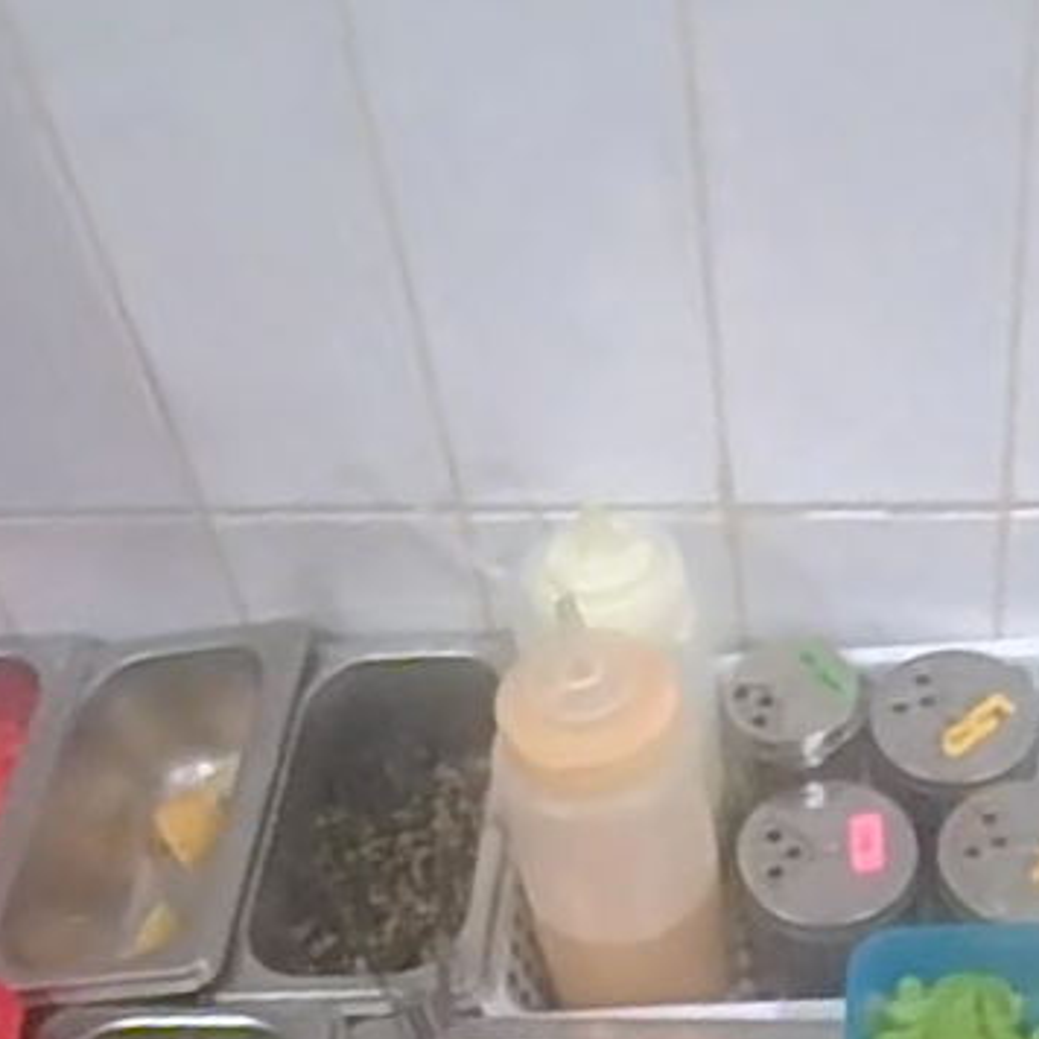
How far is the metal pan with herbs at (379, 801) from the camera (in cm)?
68.1
